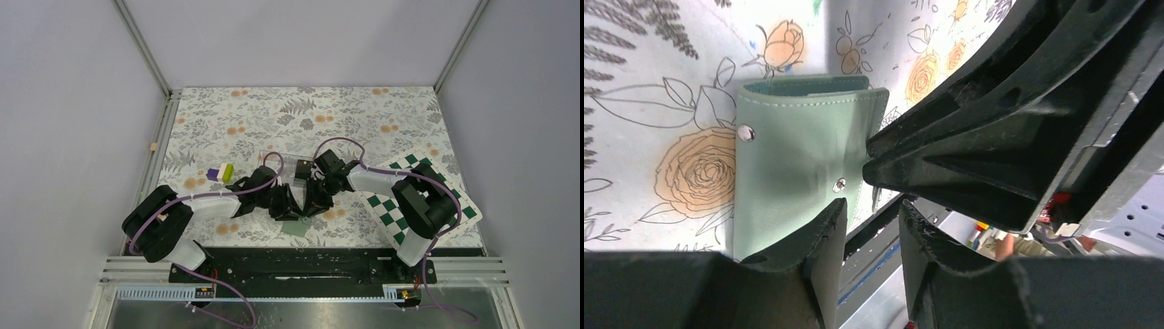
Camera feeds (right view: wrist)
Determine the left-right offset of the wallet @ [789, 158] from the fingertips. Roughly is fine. The arm's lateral step to align the jaws with the wallet @ [789, 158] is 34 mm left.
